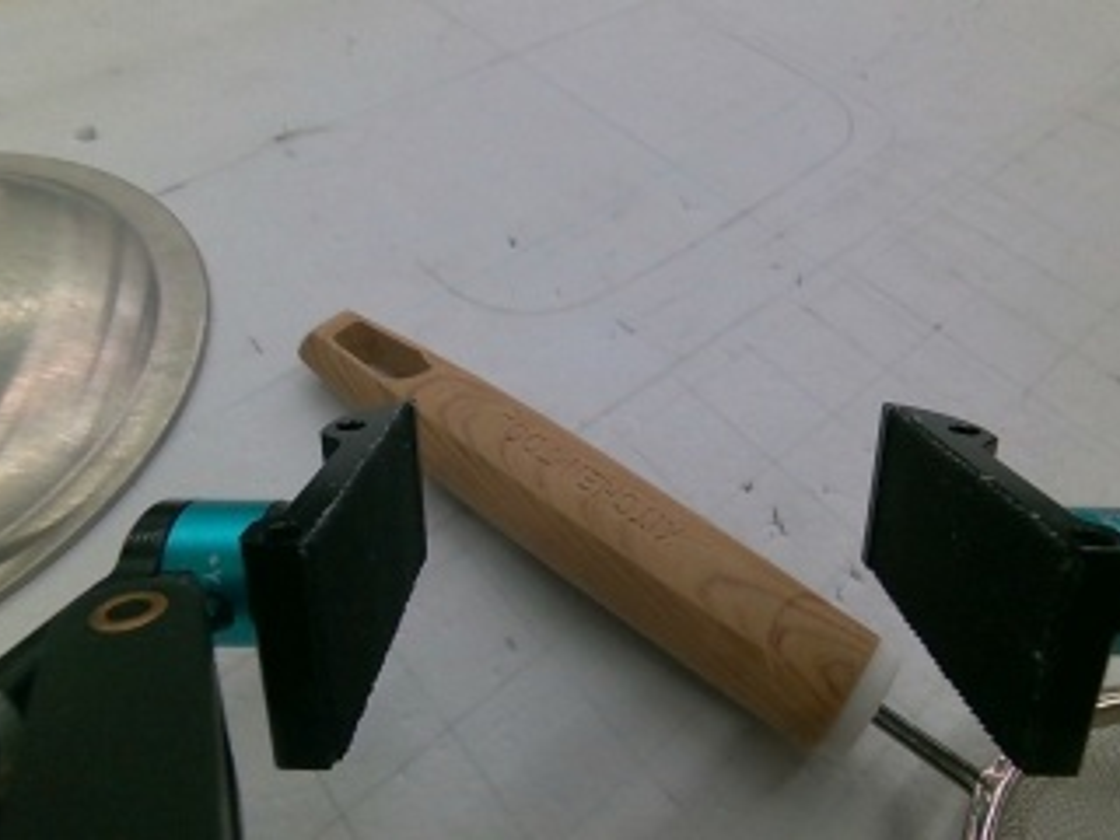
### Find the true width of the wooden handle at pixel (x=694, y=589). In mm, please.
20 millimetres, roughly.

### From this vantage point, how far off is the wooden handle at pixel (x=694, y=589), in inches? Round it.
I'd estimate 5 inches.

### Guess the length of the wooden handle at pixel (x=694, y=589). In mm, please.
It's about 115 millimetres long.

